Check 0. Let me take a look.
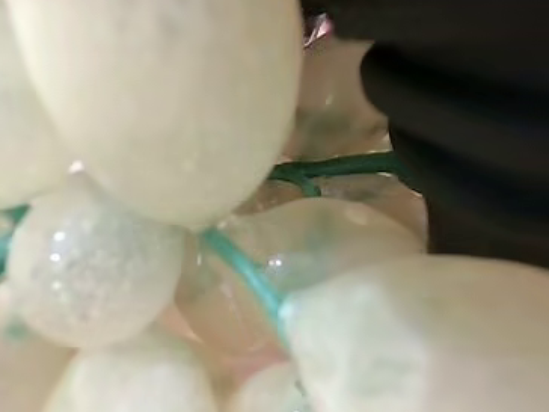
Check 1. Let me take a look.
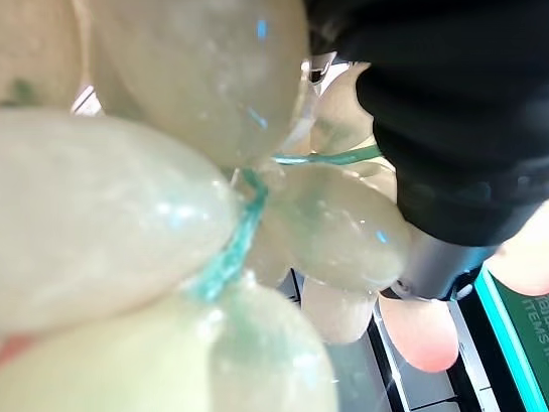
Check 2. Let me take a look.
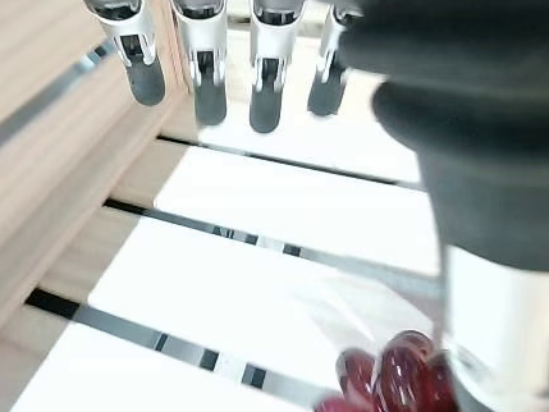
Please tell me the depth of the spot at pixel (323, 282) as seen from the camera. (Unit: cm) approximately 18.3 centimetres
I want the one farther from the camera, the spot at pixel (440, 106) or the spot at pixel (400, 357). the spot at pixel (400, 357)
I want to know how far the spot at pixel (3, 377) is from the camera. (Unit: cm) approximately 15.9 centimetres
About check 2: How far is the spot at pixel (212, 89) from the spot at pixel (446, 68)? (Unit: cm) approximately 11.3 centimetres
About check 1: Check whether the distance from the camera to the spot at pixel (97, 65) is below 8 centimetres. yes
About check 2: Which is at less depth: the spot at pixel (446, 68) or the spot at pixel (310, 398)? the spot at pixel (446, 68)
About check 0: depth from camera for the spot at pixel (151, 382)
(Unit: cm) approximately 7.5 centimetres
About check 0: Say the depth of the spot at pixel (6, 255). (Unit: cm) approximately 7.5 centimetres
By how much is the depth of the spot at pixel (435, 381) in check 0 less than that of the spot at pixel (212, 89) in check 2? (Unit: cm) 8.8 centimetres
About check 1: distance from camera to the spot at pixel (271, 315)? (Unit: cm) approximately 7.2 centimetres
